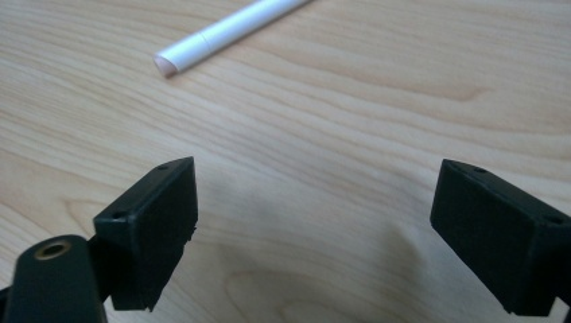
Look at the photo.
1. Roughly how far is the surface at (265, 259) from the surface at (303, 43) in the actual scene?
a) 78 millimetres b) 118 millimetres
b)
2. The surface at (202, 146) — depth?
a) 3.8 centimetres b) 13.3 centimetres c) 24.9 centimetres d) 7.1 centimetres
b)
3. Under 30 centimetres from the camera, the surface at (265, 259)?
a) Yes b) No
a)
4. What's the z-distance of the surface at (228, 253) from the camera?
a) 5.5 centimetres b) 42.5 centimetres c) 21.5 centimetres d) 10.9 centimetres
d)
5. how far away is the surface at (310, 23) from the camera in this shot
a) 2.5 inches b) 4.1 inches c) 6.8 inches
c)
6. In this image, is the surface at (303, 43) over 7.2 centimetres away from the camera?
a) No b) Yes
b)
